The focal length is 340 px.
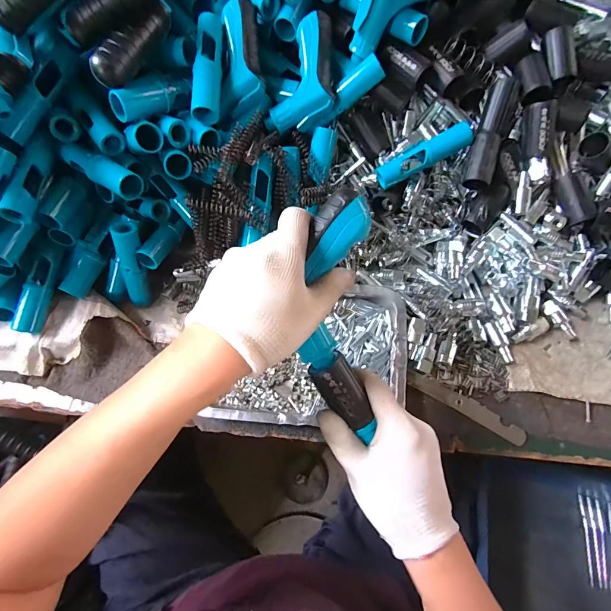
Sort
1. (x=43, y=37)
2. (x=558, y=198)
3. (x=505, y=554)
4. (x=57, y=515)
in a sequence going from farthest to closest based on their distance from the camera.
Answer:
1. (x=505, y=554)
2. (x=558, y=198)
3. (x=43, y=37)
4. (x=57, y=515)

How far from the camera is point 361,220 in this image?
26.9cm

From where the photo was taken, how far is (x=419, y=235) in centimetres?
47.3

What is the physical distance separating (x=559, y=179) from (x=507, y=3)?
0.23m

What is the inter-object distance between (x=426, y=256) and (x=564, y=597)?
1.972 ft

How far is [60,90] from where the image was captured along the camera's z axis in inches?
15.11

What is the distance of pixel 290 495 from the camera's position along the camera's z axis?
2.885ft

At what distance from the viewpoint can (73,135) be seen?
394 mm

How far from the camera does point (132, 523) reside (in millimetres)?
473

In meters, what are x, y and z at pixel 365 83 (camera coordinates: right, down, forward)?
(0.073, -0.268, 0.416)

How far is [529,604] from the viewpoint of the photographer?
21.48 inches

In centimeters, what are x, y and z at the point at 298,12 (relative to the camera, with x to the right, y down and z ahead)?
(-0.8, -36.2, 42.5)

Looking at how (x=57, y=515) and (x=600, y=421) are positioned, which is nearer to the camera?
(x=57, y=515)

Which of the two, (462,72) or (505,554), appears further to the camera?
(505,554)

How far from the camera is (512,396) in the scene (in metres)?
0.41

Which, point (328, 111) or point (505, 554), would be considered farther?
point (505, 554)

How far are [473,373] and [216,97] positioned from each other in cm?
44.1

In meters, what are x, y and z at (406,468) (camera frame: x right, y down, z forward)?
(0.077, 0.124, 0.262)

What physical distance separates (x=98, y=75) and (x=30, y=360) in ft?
1.12

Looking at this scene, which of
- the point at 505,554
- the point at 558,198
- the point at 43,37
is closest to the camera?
the point at 43,37

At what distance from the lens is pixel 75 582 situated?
47.5cm

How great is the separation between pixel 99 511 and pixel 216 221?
303 mm

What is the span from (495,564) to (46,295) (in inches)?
30.42
